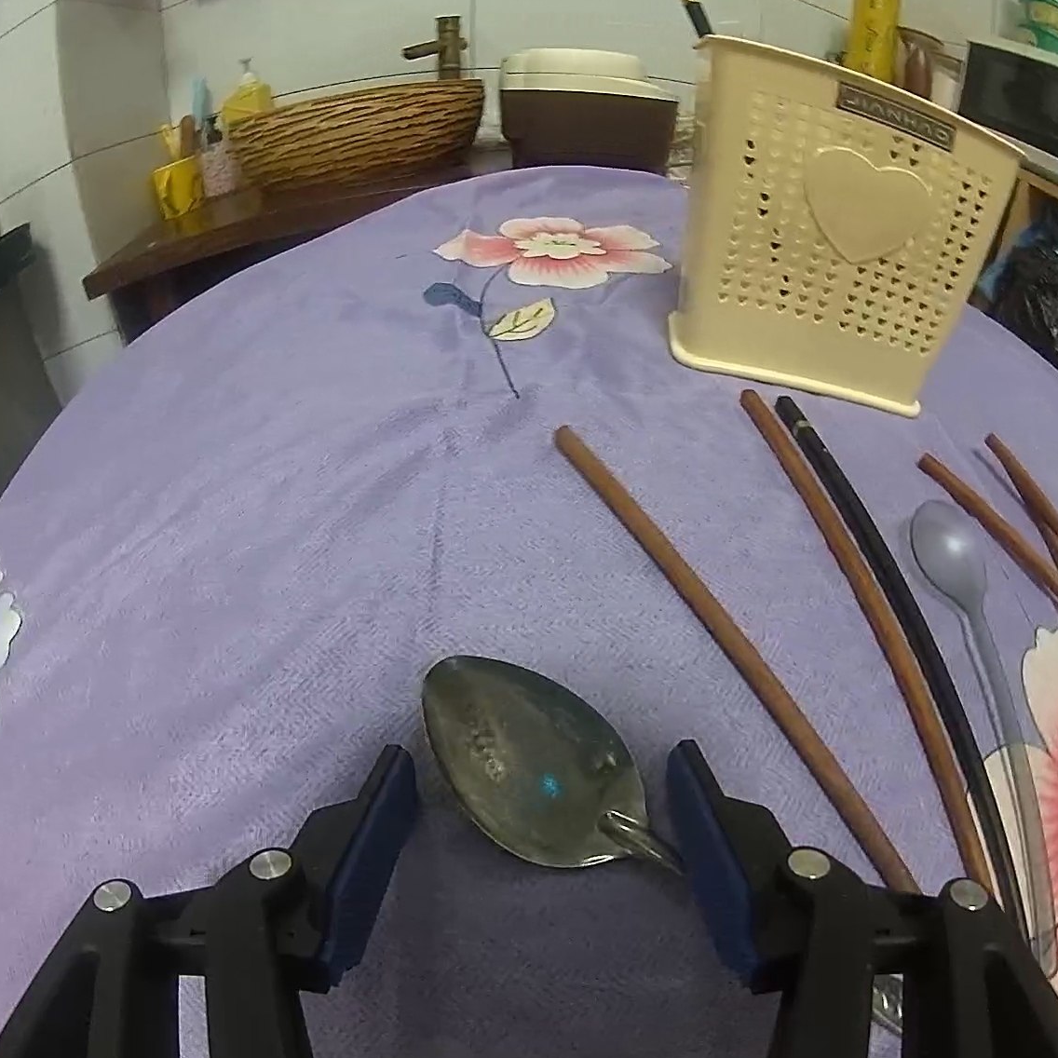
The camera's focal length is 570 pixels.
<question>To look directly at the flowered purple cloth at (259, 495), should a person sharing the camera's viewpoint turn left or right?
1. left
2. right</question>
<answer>1</answer>
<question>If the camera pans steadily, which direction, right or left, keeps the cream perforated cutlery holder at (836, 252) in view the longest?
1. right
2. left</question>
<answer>1</answer>
